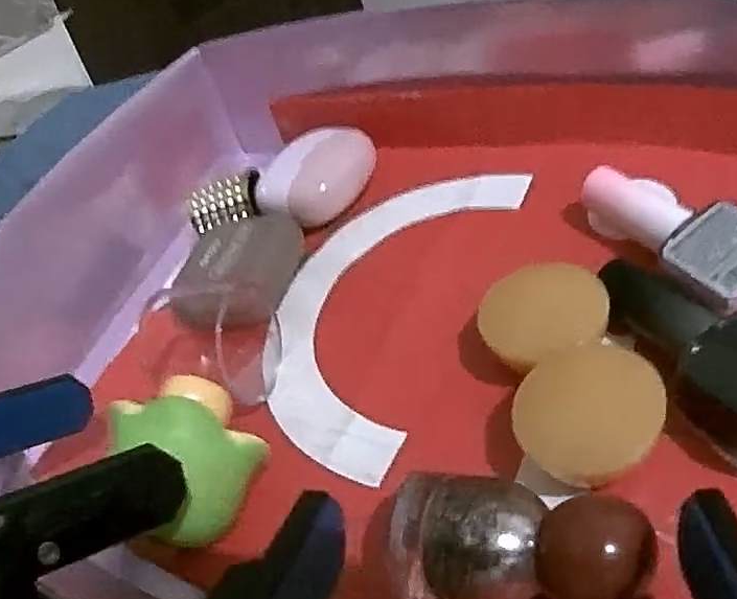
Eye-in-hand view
The camera is separated from the spot at x=687, y=387 by 0.138 meters.
The spot at x=540, y=443 sits 0.143 meters from the camera.
The photo places the spot at x=594, y=406 at a depth of 0.143 meters.
